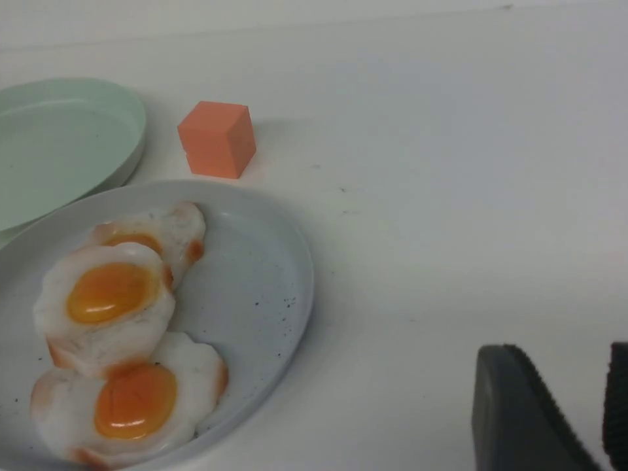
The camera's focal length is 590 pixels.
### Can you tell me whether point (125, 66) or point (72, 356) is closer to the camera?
point (72, 356)

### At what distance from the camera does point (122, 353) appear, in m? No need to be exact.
approx. 0.27 meters

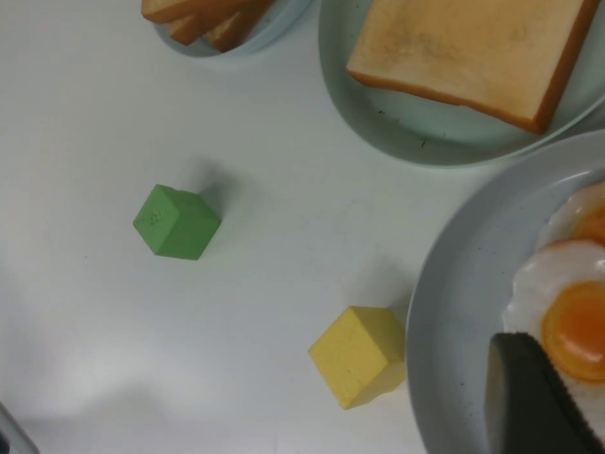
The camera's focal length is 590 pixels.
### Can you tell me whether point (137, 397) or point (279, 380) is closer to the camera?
point (279, 380)

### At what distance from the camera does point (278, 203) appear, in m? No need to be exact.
approx. 0.37 meters

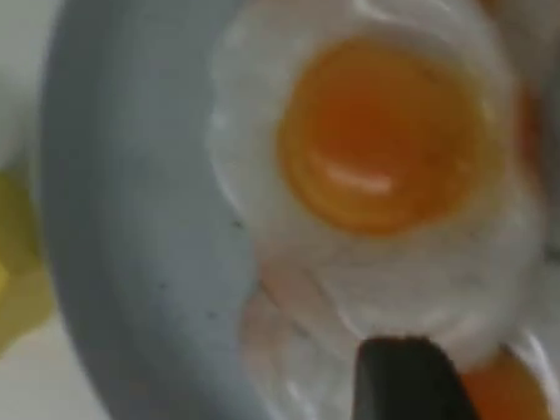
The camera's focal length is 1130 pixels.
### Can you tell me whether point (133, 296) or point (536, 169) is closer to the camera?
point (536, 169)

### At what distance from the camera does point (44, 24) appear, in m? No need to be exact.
approx. 0.28 meters

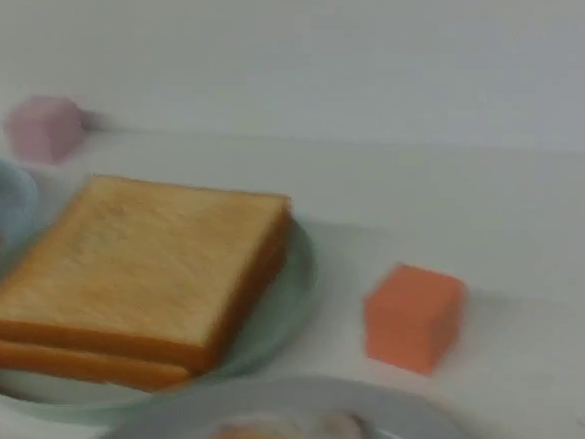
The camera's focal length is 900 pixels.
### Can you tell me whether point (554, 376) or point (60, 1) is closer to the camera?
point (554, 376)

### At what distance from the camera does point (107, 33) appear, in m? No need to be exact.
approx. 0.65 meters

